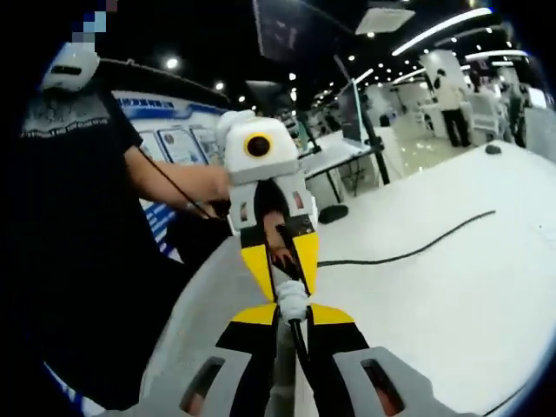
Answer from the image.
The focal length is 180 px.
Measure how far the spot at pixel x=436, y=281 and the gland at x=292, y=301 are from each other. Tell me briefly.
Close to 0.271 meters.

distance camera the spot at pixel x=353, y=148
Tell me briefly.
Roughly 0.604 meters.

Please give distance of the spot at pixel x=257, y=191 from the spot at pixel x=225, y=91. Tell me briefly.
roughly 3.419 meters

